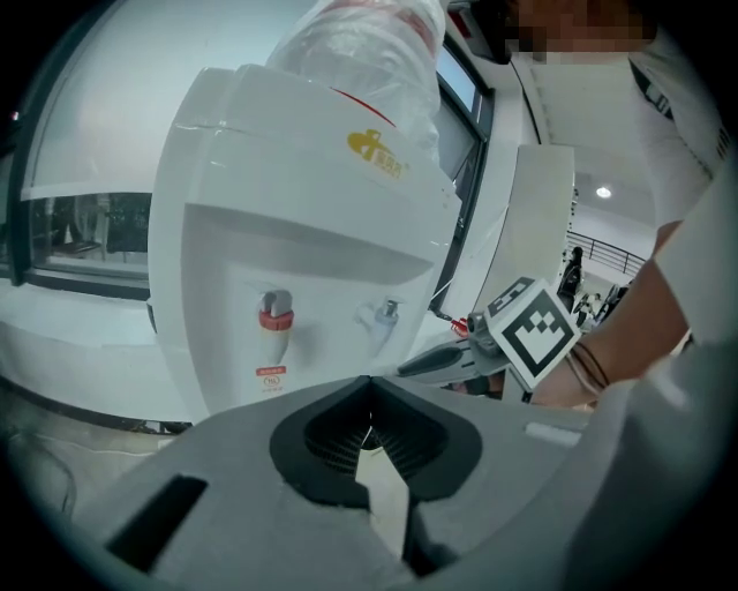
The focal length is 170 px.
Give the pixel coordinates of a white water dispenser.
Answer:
(311,196)

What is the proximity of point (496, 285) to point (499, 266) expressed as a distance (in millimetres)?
135

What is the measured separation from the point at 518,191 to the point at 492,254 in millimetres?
501

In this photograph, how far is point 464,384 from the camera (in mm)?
137

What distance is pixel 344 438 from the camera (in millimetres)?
71

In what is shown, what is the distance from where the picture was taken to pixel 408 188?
14.8 centimetres

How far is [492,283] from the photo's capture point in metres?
1.034

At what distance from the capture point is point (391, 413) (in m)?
0.078

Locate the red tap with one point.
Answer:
(273, 312)

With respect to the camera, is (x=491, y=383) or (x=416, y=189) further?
(x=416, y=189)

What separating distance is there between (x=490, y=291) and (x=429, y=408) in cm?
126.7

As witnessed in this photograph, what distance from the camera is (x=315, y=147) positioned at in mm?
95

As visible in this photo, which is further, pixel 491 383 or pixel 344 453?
pixel 491 383

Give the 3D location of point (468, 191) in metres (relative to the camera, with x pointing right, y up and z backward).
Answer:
(0.768, 0.781, -1.127)

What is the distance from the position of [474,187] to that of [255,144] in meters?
1.524

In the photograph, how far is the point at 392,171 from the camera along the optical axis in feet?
0.430

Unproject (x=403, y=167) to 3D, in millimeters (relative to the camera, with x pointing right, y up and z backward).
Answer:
(30, 111, -135)

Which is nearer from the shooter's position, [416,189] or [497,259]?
[416,189]

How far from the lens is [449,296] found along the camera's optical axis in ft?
4.194
